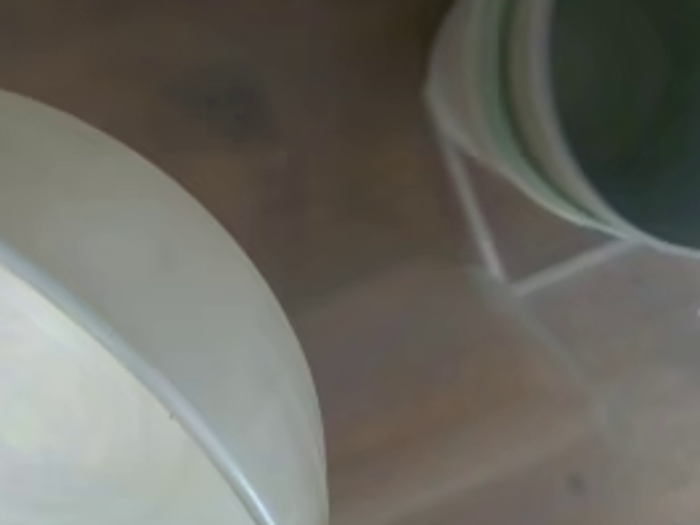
[INFO] range to pixel [253, 192] (m): 0.271
[INFO] depth of pixel [446, 86] (m): 0.268
[INFO] pixel [292, 295] depth value (m): 0.279
[INFO] pixel [560, 232] depth (from camera) (m): 0.287
[INFO] estimated 3D distance, pixel [75, 51] to pixel [446, 86] (m): 0.112
